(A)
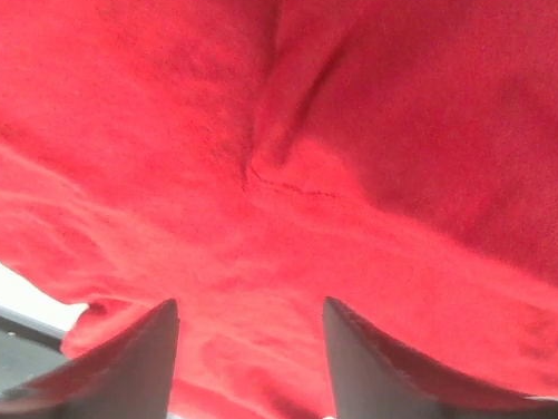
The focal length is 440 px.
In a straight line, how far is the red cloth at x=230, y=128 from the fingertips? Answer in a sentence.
Right now, the red cloth at x=230, y=128 is 0.068 metres from the gripper tips.

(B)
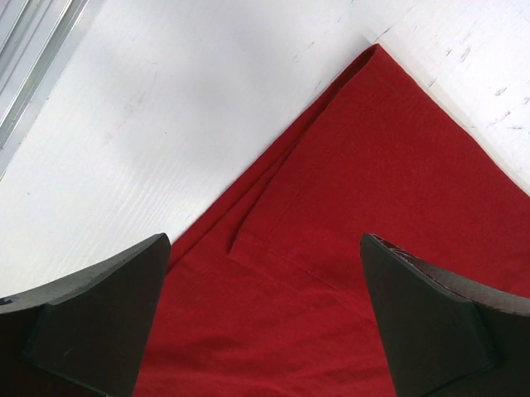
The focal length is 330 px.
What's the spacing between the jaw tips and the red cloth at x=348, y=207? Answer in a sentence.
Measured from the fingertips, the red cloth at x=348, y=207 is 0.102 metres away.

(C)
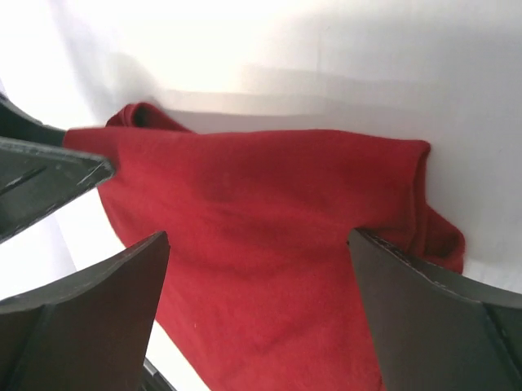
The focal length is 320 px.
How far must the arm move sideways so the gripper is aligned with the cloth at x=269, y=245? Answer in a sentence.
With respect to the gripper tips, the lateral displacement of the cloth at x=269, y=245 is 0.006 metres to the right.

